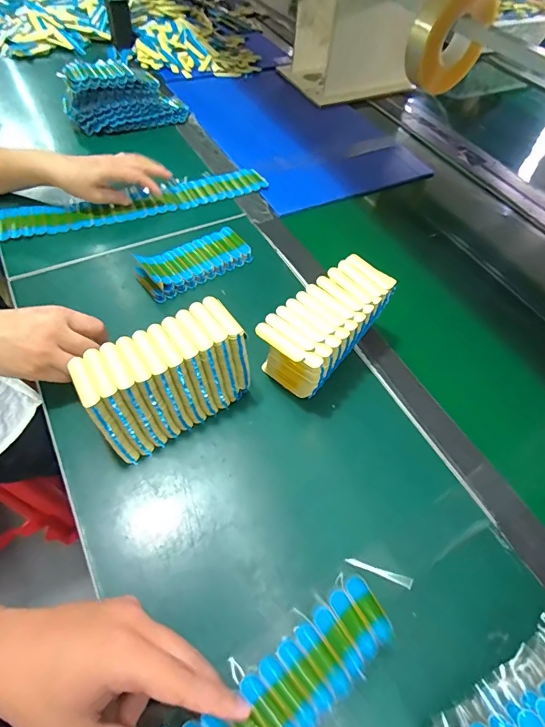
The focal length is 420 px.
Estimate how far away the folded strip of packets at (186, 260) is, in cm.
57.4
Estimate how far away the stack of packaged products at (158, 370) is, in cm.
42.6
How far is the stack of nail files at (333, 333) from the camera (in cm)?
47.7
